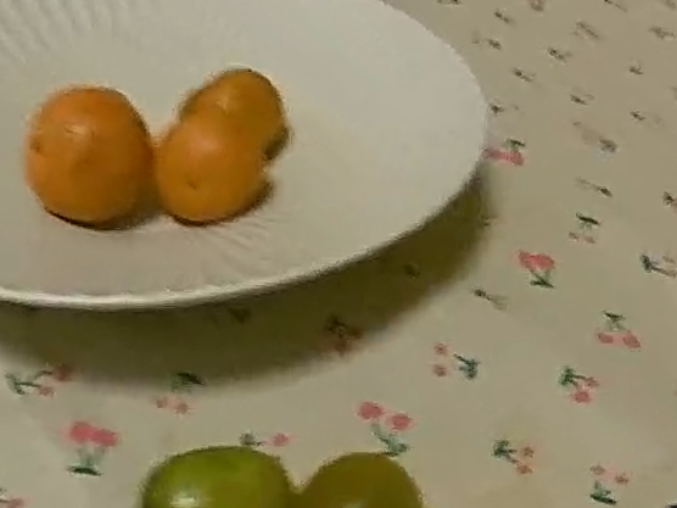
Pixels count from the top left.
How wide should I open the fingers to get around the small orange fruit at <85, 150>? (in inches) 1.6 in
